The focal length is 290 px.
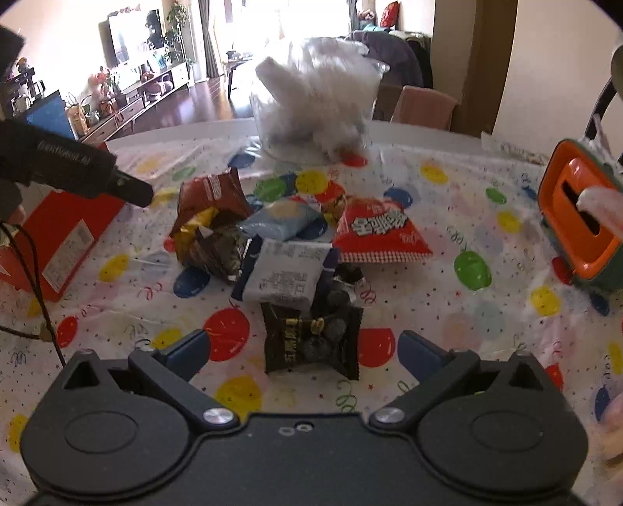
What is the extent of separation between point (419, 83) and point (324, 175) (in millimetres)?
1585

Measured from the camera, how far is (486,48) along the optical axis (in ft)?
4.134

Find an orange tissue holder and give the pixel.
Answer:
(580, 230)

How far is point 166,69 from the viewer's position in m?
2.985

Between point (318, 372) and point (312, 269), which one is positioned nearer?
point (318, 372)

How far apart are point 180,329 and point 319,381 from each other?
0.436ft

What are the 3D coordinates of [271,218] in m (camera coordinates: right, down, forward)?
(-0.037, -0.052, 0.313)

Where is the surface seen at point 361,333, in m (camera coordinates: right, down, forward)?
(0.048, 0.058, 0.240)

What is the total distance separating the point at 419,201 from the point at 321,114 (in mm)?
177

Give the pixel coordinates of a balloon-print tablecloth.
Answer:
(467, 217)

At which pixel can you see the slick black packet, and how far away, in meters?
(311, 343), 0.203 meters

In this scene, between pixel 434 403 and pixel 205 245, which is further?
pixel 205 245

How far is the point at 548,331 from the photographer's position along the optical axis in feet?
0.696

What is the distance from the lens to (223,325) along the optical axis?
0.816 ft

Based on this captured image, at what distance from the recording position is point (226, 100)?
298.1cm

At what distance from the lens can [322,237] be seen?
318 mm

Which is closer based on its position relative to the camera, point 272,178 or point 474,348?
point 474,348

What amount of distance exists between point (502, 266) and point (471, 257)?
4.4 centimetres

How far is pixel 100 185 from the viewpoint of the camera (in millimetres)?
137

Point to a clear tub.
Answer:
(315, 104)

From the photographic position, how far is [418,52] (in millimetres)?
1373

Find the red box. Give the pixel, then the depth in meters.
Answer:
(58, 241), 0.259 meters
